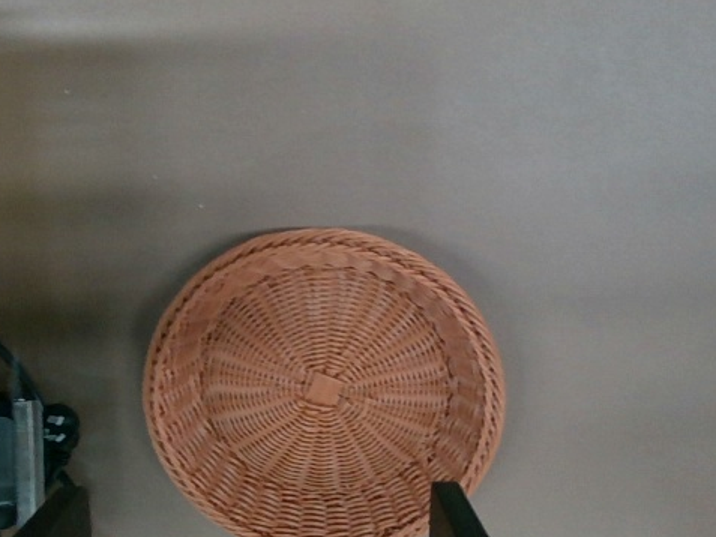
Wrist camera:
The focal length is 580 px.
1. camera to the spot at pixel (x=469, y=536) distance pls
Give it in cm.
Looks like 11.5 cm.
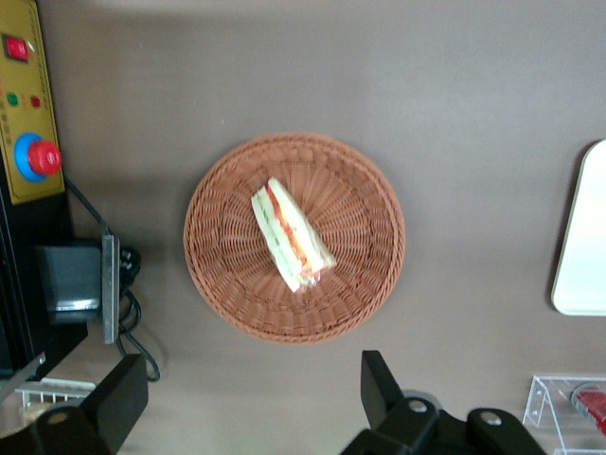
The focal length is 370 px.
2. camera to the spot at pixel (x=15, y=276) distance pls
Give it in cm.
Looks like 42.2 cm.
